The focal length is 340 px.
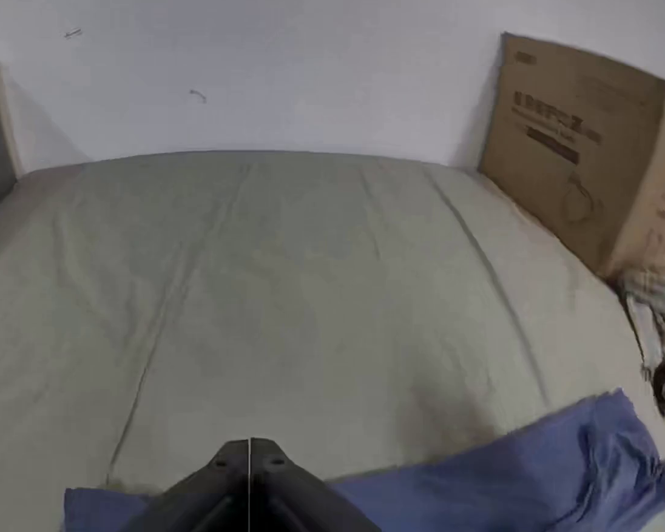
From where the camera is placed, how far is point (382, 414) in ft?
1.052

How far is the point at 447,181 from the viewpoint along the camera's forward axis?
960mm

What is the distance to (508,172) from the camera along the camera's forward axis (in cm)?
101.7

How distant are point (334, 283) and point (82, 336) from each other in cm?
33.5

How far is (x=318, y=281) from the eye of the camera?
1.560 feet

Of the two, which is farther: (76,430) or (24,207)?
(24,207)

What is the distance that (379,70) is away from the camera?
906 millimetres

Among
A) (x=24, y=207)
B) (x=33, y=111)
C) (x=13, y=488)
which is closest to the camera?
(x=13, y=488)

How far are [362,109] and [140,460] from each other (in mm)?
997

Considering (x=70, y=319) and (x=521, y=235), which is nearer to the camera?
(x=70, y=319)

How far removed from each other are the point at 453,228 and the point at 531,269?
0.181 m

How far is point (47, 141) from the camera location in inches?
28.52

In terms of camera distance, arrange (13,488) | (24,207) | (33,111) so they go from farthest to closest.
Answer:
(33,111), (24,207), (13,488)

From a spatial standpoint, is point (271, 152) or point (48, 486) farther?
point (271, 152)

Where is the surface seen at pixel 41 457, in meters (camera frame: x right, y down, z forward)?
(-0.250, 0.171, 0.194)

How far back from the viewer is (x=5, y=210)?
54.2cm

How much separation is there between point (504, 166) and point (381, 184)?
50.5 cm

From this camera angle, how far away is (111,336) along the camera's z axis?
1.076 ft

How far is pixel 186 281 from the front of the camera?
1.408 ft

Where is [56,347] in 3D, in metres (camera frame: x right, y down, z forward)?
(-0.309, 0.090, 0.295)

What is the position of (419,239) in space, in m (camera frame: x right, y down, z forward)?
(0.160, -0.049, 0.627)

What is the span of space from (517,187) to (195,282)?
38.49 inches

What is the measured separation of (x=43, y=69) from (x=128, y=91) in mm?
271
